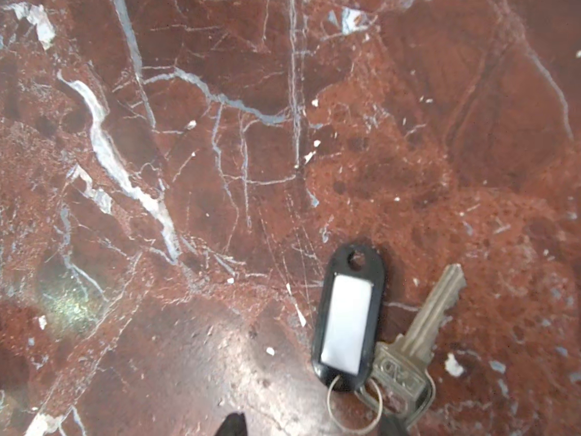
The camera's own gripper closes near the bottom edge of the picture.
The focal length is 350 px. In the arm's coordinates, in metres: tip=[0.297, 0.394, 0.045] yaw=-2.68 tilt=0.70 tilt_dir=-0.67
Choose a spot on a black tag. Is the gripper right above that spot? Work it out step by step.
Black tag: pixel (347, 321)
Where the gripper would land: (333, 396)
Gap right in the image ~ 0.007 m
Gap up in the image ~ 0.025 m
Image right, in the arm's axes = (cos(yaw), sin(yaw)) = (cos(-2.68), sin(-2.68)) = (-0.895, -0.445)
Image up, in the arm's axes = (-sin(yaw), cos(yaw)) = (0.445, -0.895)
Move = gap right * image right + gap up * image up = 0.007 * (-0.895, -0.445) + 0.025 * (0.445, -0.895) = (0.005, -0.025) m
Target = tip + move = (0.297, 0.394) + (0.005, -0.025) = (0.302, 0.369) m
Distance to move = sqrt(0.005**2 + (-0.025)**2) = 0.025 m
Lined up (within 0.02 m)? 0.025 >= 0.02, so no
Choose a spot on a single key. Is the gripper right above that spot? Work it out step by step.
Single key: pixel (419, 342)
Where the gripper would land: (333, 396)
Gap right in the image ~ 0.030 m
Gap up in the image ~ 0.018 m
Image right, in the arm's axes = (cos(yaw), sin(yaw)) = (cos(-2.68), sin(-2.68)) = (-0.895, -0.445)
Image up, in the arm's axes = (-sin(yaw), cos(yaw)) = (0.445, -0.895)
Move = gap right * image right + gap up * image up = 0.030 * (-0.895, -0.445) + 0.018 * (0.445, -0.895) = (-0.019, -0.029) m
Target = tip + move = (0.297, 0.394) + (-0.019, -0.029) = (0.278, 0.365) m
Distance to move = sqrt((-0.019)**2 + (-0.029)**2) = 0.035 m
Lined up (within 0.02 m)? 0.035 >= 0.02, so no
